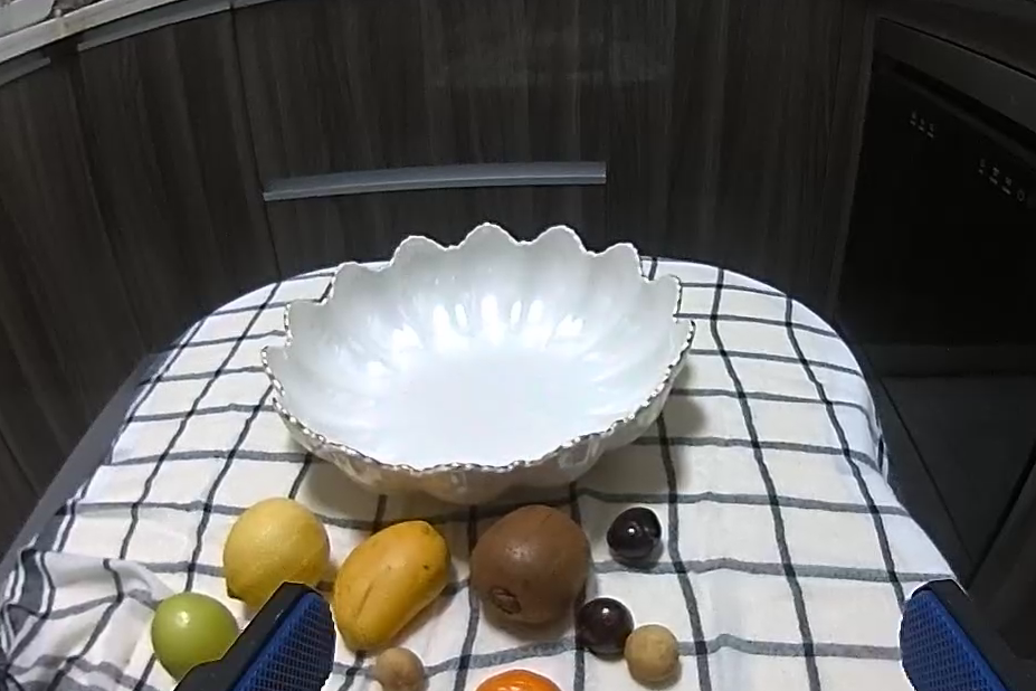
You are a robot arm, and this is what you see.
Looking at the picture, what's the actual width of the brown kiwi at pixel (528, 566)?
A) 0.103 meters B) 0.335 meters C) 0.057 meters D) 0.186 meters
C
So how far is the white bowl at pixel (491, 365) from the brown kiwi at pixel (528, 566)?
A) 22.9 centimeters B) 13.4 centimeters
A
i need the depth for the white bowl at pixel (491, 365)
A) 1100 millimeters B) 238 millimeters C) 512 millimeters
C
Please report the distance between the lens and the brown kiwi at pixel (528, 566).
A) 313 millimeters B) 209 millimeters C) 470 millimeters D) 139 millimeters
A
